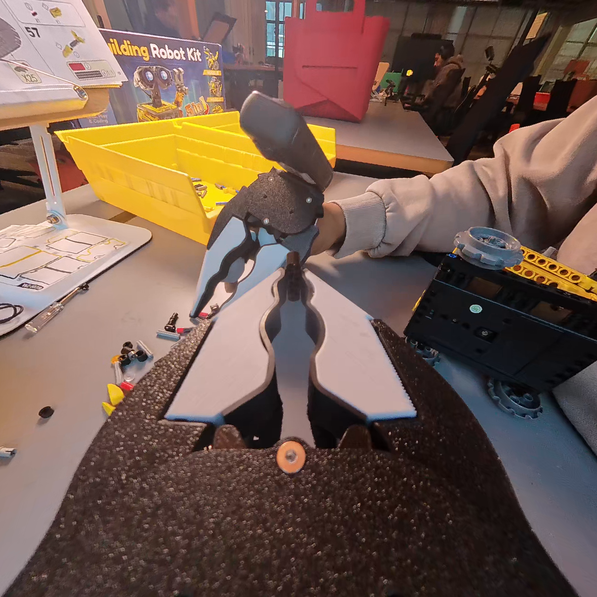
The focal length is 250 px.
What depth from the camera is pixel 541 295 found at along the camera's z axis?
161mm

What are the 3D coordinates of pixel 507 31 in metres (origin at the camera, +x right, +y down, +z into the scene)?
(3.534, -4.512, 4.234)

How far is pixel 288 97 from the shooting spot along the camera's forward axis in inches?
36.29

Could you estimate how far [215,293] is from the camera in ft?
0.973

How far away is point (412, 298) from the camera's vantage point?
1.029ft

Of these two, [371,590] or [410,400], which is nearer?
[371,590]

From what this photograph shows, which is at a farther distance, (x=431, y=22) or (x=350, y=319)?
(x=431, y=22)

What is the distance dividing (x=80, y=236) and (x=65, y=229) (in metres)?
0.032

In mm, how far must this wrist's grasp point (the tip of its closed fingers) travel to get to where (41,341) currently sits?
254

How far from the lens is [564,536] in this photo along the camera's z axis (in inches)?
6.13

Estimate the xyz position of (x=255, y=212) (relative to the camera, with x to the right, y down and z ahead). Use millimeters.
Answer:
(-40, -81, 234)

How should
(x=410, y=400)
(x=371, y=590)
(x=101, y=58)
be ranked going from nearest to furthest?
(x=371, y=590)
(x=410, y=400)
(x=101, y=58)

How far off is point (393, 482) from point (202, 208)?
33.3 centimetres

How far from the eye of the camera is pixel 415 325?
0.217 m

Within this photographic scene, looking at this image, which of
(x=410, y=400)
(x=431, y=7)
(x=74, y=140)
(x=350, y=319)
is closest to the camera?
(x=410, y=400)

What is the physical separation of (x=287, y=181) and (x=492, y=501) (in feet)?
0.803

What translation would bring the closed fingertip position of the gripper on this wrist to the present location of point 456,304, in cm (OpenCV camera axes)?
(11.8, 1.9, 3.4)

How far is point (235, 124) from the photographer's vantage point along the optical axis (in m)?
0.650

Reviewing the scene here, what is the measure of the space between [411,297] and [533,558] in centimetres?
29.6

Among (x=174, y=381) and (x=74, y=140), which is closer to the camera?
(x=174, y=381)

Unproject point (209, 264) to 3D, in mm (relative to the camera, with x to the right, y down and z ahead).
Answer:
(-83, -32, 233)

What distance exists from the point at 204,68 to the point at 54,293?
0.569 m

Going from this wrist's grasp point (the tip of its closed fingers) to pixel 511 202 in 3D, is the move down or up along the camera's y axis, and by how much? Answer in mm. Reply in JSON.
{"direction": "up", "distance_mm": 105}

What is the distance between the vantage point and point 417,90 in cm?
390.1

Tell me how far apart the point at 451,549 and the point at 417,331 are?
197mm

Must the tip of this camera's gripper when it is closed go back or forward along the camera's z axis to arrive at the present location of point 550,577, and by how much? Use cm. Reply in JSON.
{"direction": "back", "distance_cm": 11.2}

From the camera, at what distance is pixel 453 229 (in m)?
0.328
